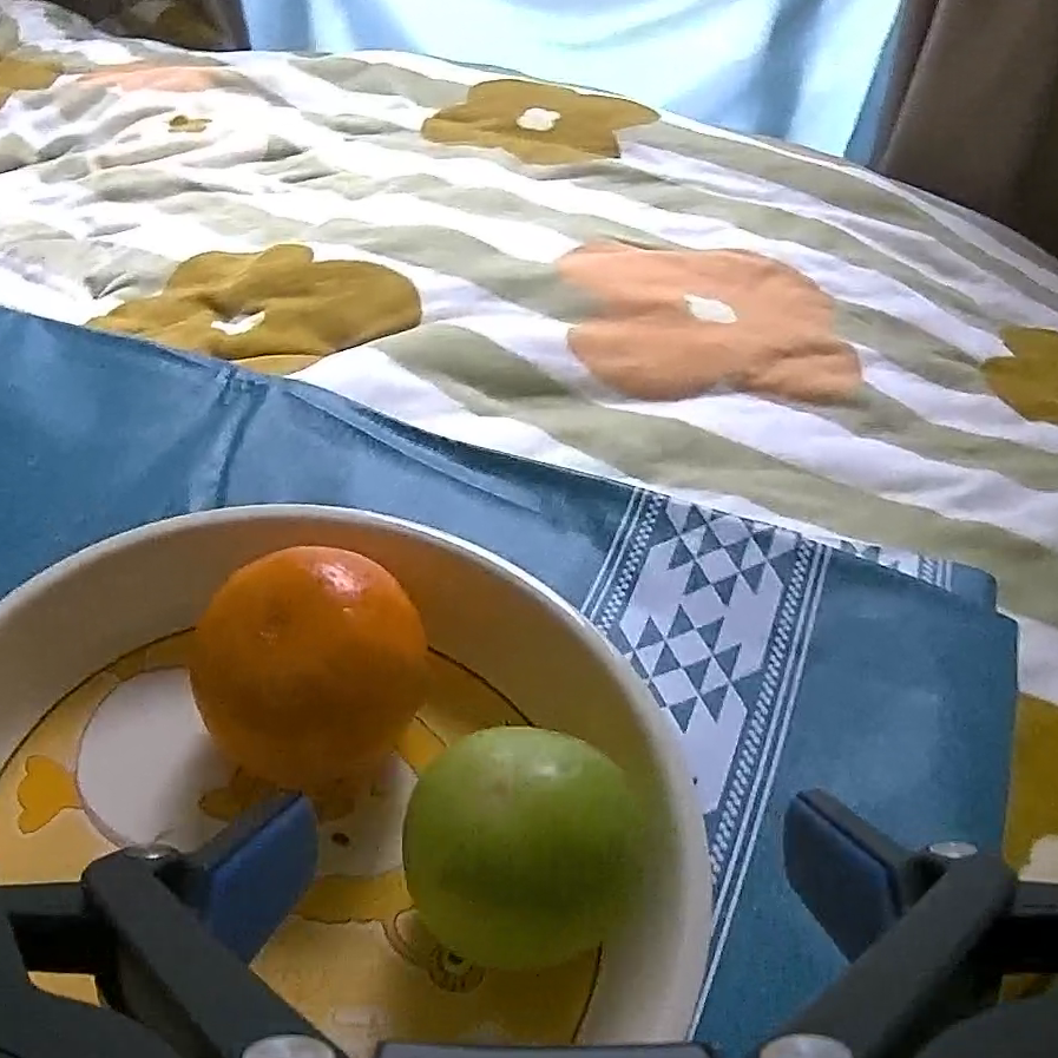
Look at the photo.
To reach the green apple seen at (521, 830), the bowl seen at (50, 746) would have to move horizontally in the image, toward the right.
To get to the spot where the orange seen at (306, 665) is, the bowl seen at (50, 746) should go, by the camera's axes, 8.2cm right, 2.6cm up and 2.0cm back.
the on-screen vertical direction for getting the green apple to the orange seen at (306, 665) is up
